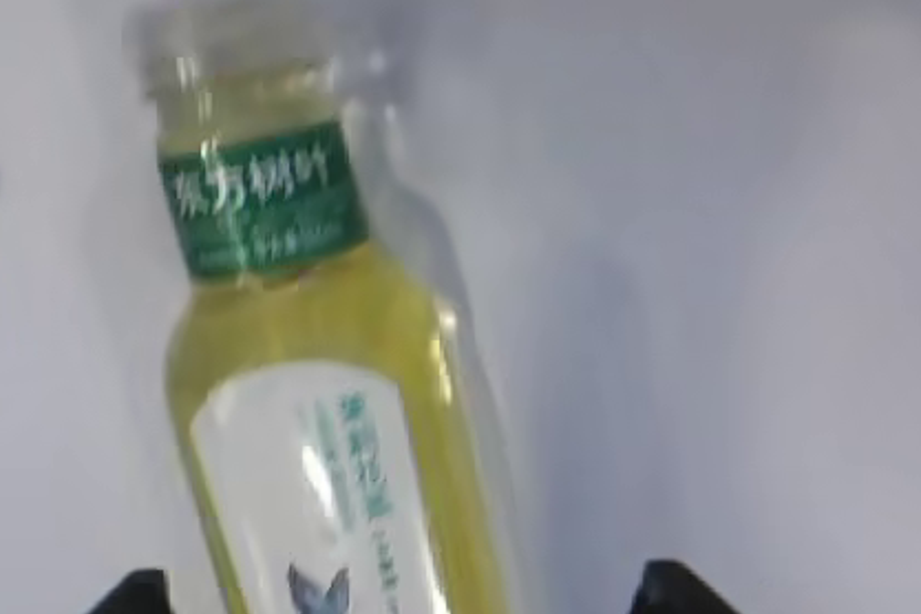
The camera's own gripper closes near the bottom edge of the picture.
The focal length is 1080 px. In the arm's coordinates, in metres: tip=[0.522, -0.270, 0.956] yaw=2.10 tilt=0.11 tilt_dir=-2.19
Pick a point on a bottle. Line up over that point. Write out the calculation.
Bottle: pixel (334, 453)
Where the gripper would land: (410, 320)
Offset right in the image ≈ -0.015 m
Offset up in the image ≈ -0.024 m
Image right, in the arm's axes = (cos(yaw), sin(yaw)) = (cos(2.10), sin(2.10)) = (-0.505, 0.863)
Image up, in the arm's axes = (-sin(yaw), cos(yaw)) = (-0.863, -0.505)
Move = offset right × image right + offset up × image up = -0.015 × (-0.505, 0.863) + (-0.024) × (-0.863, -0.505) = (0.028, -0.001) m
Target = tip + move = (0.522, -0.270) + (0.028, -0.001) = (0.550, -0.271) m
Distance to move = √(0.028² + (-0.001)²) = 0.028 m
Already lined up (within 0.02 m)? 0.028 ≥ 0.02, so no
